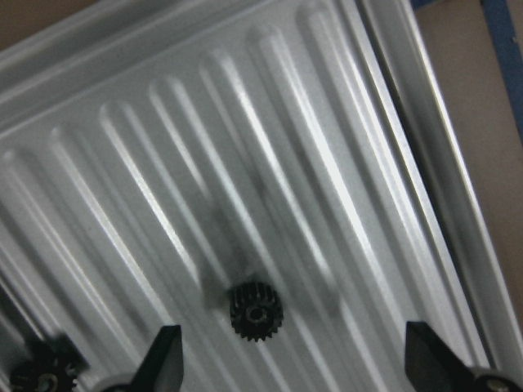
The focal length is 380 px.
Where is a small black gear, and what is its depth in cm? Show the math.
Location: (257, 310)
Opposite edges: (257, 282), (257, 340)
Size in pixels = 340 - 282 = 58 px
Actual size ≈ 2.3 cm
Depth = focal length · actual size / size in pixels = 380 · 2.3 / 58 = 15.1 cm
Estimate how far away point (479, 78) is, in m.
0.15
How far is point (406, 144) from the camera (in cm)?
15.4
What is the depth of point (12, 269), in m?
0.15
